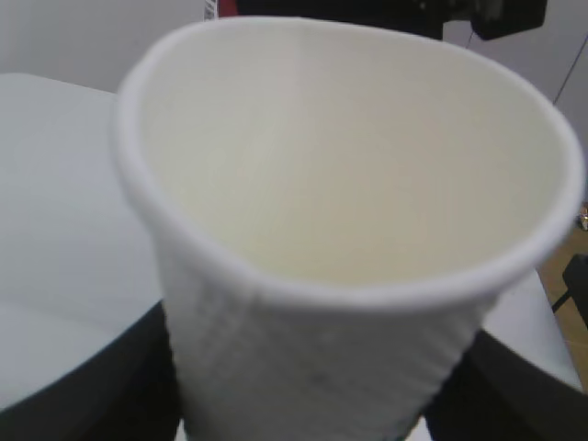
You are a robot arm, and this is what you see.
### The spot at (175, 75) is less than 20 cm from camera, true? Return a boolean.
True

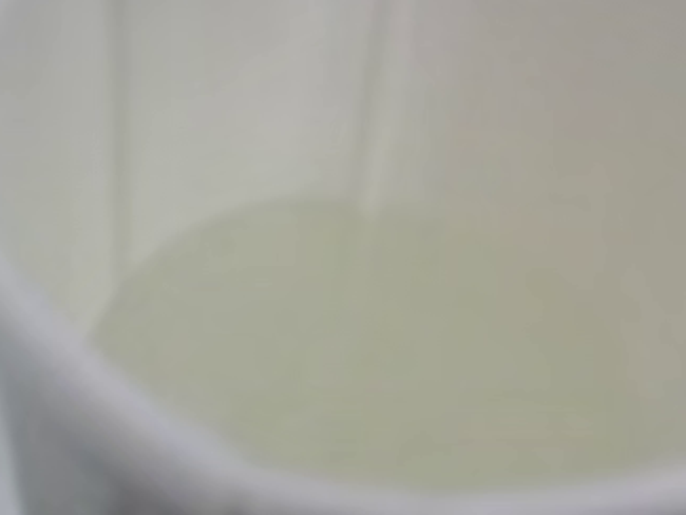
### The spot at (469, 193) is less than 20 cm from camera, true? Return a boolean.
True

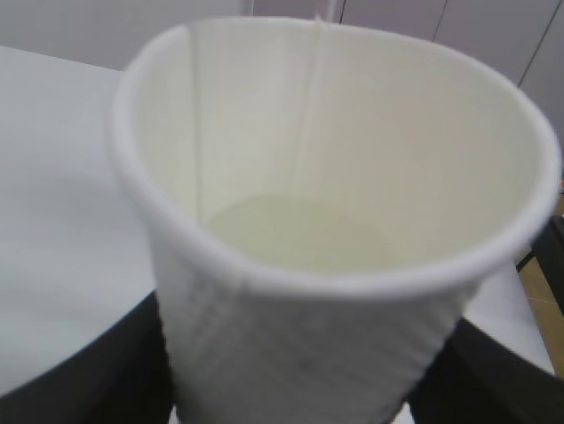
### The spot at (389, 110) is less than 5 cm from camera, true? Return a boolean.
False

